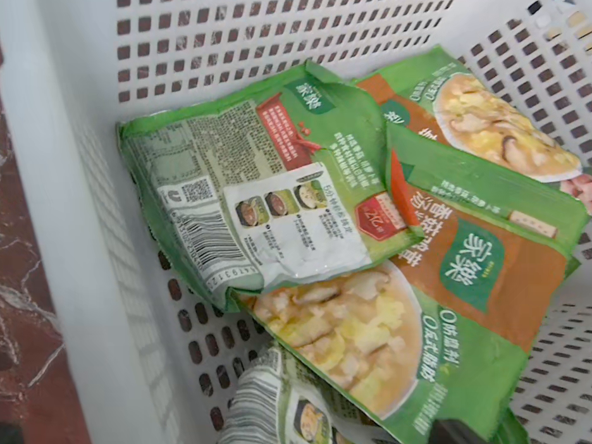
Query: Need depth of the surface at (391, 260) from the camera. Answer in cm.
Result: 23.8 cm.
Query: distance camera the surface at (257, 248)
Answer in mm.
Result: Close to 220 mm.
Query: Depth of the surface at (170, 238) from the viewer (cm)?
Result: 20.8 cm.
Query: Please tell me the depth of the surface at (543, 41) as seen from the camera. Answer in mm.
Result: Estimated at 318 mm.
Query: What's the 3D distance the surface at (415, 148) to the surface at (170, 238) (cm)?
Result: About 16.6 cm.
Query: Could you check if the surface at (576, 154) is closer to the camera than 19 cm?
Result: no
